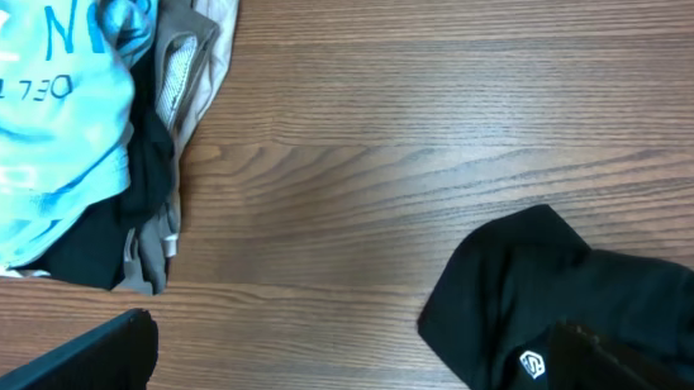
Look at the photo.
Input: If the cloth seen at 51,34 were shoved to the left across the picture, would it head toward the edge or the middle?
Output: the edge
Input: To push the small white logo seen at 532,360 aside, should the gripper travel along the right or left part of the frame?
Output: right
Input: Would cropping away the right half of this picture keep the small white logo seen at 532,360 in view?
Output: no
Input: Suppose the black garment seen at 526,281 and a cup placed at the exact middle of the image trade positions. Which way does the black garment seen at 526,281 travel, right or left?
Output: left
